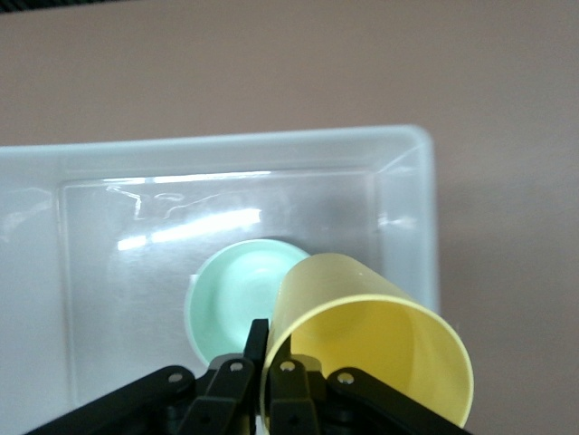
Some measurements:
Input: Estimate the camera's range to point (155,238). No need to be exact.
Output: 0.32 m
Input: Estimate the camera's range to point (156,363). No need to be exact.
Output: 0.32 m
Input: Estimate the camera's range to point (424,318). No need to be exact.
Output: 0.15 m
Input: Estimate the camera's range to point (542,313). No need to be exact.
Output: 0.32 m
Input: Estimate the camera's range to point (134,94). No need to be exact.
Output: 0.32 m
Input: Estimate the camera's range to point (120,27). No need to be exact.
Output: 0.32 m
